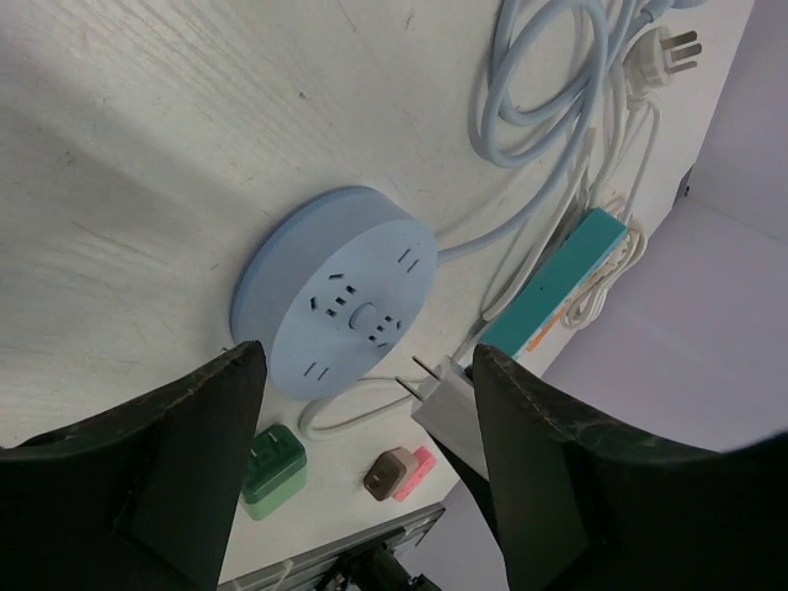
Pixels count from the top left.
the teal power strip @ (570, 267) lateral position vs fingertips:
Right by 16 centimeters.
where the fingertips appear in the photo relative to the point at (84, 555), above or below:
Above.
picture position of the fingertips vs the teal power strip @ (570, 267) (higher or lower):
Lower.
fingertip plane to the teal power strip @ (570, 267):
20 centimeters.
